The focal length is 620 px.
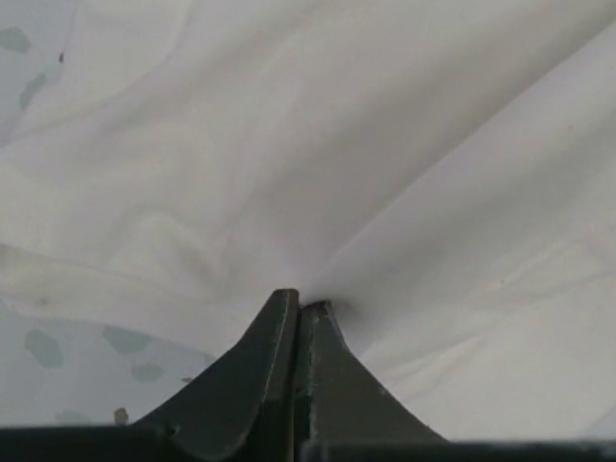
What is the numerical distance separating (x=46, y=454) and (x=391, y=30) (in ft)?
0.550

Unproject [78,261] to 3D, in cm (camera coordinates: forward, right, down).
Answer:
(21.5, -7.8, 1.0)

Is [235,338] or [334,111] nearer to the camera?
[334,111]

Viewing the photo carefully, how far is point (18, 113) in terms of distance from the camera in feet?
0.703

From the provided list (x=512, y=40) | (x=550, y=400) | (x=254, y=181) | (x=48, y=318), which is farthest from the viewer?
(x=48, y=318)

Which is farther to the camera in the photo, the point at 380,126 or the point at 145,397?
the point at 145,397

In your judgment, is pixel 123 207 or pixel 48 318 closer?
pixel 123 207

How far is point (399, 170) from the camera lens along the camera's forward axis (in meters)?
0.198

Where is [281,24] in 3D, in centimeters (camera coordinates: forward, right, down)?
(18.1, -0.8, -6.1)

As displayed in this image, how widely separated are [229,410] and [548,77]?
138mm

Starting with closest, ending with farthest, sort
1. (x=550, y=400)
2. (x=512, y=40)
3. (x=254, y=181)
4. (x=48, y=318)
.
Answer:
1. (x=512, y=40)
2. (x=254, y=181)
3. (x=550, y=400)
4. (x=48, y=318)

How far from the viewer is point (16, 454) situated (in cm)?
3.4

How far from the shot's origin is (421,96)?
0.187 meters

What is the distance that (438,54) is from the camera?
18.1cm

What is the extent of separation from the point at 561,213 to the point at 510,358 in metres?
0.064

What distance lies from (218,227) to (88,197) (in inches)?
1.71

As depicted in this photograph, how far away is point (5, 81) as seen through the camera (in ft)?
0.688

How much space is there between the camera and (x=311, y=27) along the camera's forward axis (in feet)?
0.599

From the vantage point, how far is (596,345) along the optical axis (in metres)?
0.215

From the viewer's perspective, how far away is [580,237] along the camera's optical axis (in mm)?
188

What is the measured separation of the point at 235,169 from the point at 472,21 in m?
0.086

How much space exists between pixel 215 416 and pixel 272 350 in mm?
27

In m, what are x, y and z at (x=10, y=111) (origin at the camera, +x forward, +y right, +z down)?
(0.214, -0.102, -0.041)
